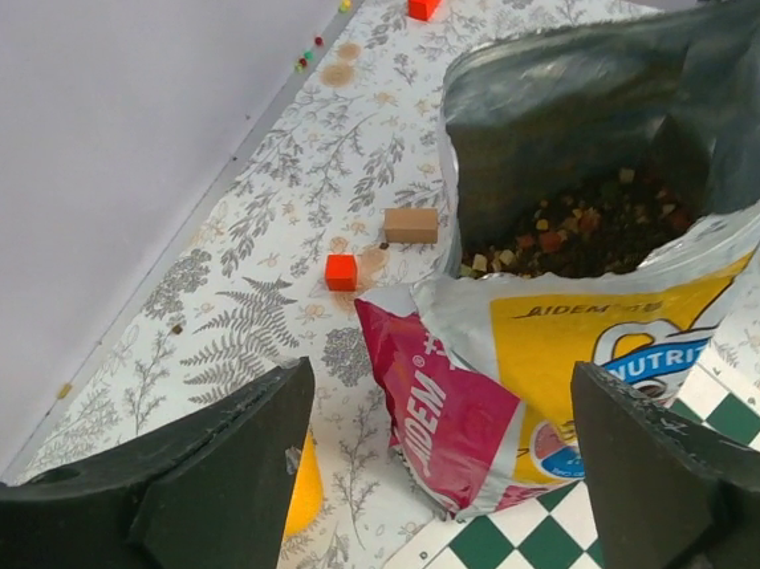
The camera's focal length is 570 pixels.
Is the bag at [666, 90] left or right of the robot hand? right
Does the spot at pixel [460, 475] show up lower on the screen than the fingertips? yes
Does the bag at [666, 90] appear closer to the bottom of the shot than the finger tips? no
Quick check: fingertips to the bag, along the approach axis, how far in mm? 211 millimetres
